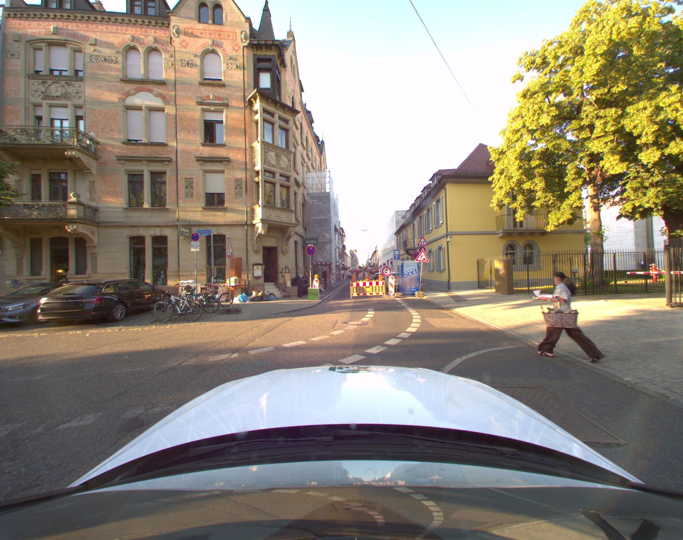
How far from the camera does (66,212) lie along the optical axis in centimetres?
1336

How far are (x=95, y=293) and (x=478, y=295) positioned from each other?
16.5 meters

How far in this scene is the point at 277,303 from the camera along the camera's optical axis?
511 inches

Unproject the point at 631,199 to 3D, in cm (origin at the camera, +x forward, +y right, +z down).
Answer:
(1383, 1542, -365)

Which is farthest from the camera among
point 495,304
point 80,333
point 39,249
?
point 39,249

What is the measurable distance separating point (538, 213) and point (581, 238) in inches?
155

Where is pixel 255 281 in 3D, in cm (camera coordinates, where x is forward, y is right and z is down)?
(1545, -547, 81)

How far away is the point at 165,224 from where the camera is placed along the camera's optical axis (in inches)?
580

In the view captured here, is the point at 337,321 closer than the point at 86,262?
Yes

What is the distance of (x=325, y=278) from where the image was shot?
91.2ft

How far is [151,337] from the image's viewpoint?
6605 millimetres

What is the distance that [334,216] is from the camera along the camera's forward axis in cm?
2491

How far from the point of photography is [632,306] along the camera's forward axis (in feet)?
27.9

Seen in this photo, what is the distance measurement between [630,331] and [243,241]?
52.5 feet

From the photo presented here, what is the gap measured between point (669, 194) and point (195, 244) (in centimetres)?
2370

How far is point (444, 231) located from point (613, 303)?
36.2 ft

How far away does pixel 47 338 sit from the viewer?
22.4 ft

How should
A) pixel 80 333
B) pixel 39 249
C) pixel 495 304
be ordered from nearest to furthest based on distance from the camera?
pixel 80 333
pixel 495 304
pixel 39 249

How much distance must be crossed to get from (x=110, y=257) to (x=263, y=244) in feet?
27.5

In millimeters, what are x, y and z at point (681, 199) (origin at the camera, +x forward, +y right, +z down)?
(13177, 17272, -3495)

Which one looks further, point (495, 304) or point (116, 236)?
point (116, 236)

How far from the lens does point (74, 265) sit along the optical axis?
47.0 ft

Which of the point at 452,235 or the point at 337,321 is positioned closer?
the point at 337,321
